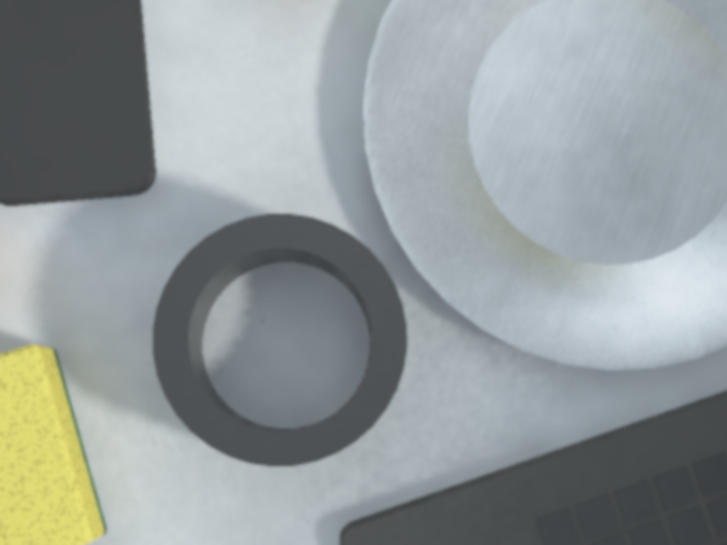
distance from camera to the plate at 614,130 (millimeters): 522
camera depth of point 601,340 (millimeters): 499
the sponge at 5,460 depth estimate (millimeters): 471
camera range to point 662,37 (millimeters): 528
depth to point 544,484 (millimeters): 494
